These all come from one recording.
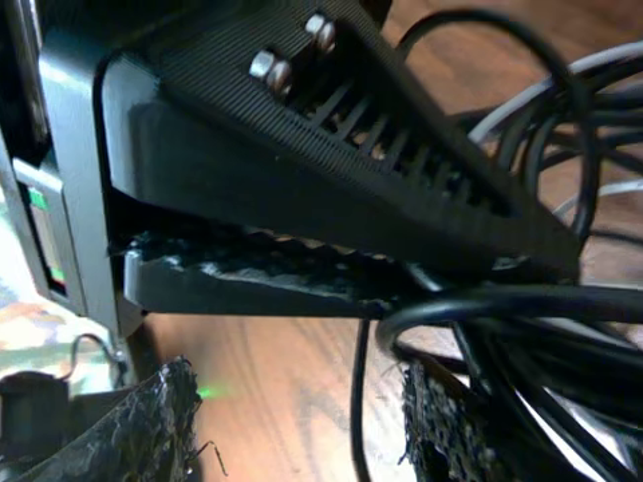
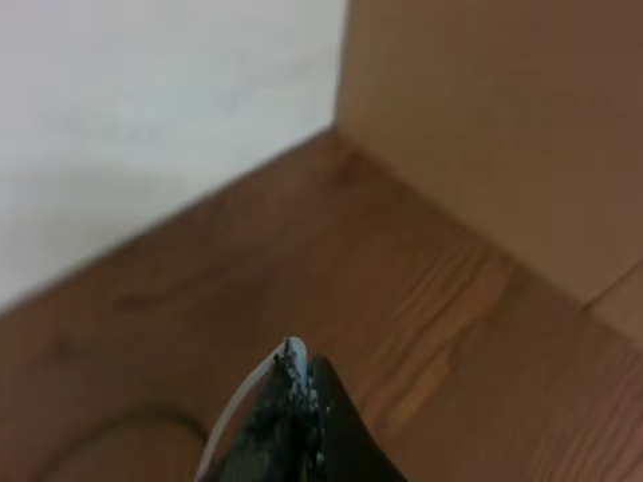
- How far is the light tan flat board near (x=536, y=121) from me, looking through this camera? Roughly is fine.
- 18 inches
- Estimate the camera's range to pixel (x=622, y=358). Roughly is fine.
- 19 inches
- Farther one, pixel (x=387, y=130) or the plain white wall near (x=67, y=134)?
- Pixel (x=387, y=130)
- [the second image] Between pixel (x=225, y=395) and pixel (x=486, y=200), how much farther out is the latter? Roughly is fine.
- 6 inches
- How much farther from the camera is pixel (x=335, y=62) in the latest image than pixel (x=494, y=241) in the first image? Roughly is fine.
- 20 inches
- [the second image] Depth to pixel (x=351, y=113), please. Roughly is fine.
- 24 inches
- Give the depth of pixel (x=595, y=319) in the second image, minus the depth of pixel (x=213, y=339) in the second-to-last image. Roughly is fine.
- 4 inches
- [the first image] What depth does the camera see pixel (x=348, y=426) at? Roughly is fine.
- 10 inches
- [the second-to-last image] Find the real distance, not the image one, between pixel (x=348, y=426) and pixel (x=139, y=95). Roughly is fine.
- 10 inches
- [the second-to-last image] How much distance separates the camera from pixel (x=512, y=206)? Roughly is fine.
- 3 inches
